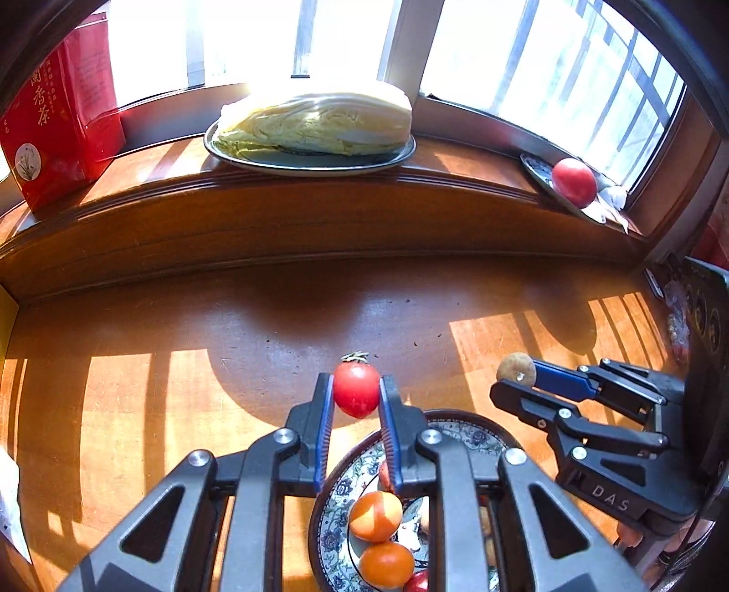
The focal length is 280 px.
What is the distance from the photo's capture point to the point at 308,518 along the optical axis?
0.484 feet

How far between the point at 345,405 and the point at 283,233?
171 mm

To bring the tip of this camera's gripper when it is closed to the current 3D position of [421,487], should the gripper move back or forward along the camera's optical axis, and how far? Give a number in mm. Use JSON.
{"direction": "back", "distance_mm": 66}

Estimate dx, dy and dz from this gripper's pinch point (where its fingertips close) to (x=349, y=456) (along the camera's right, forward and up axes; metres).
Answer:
(-0.002, 0.026, -0.056)

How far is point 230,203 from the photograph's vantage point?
0.193 meters

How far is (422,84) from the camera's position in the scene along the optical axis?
0.734 ft

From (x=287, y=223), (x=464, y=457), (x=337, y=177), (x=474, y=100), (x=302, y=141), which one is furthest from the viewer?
(x=474, y=100)

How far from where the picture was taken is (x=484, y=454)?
0.072 meters

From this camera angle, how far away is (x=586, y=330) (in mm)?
283

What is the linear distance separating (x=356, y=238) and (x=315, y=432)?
0.675 ft

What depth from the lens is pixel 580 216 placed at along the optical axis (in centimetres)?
24.3

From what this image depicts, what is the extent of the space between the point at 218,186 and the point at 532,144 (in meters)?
0.403

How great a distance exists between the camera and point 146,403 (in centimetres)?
16.6

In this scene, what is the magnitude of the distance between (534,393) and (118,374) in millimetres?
300

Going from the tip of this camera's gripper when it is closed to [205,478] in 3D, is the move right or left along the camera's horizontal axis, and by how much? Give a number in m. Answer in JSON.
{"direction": "left", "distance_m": 0.039}

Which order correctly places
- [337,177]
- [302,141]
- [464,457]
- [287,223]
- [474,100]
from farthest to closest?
[474,100] → [287,223] → [337,177] → [302,141] → [464,457]

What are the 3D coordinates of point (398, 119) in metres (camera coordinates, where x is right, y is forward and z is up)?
(0.032, 0.159, 0.132)

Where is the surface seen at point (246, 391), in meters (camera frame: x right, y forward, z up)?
(-0.078, 0.189, -0.060)

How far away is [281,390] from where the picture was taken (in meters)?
0.194

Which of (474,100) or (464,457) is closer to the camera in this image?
(464,457)

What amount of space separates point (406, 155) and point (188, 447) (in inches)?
10.39

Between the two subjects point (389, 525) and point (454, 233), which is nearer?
point (389, 525)

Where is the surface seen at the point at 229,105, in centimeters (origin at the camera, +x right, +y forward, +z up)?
(-10.3, 17.0, 17.2)

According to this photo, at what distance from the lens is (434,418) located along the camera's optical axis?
0.182 meters

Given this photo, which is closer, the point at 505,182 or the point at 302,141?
the point at 302,141

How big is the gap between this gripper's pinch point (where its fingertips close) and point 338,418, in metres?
0.074

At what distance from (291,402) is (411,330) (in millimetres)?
117
